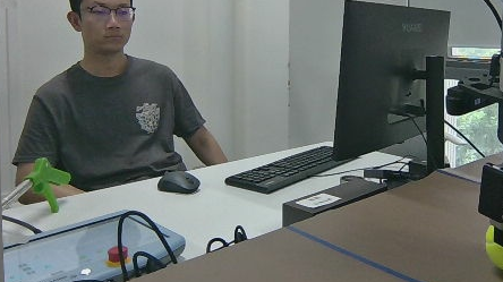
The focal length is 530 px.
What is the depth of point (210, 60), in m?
2.560
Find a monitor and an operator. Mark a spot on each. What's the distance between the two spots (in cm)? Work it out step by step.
Monitor: at (390, 77), depth ≈ 115.1 cm
Operator: at (109, 101), depth ≈ 161.7 cm
Offset in the image plane ≈ 81.5 cm
Depth offset = 161.7 - 115.1 = 46.6 cm
Straight-line distance = sqrt(offset in the image plane^2 + depth offset^2) = sqrt(81.5^2 + 46.6^2) = 93.9 cm
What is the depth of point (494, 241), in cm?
62.1
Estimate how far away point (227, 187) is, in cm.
128.2
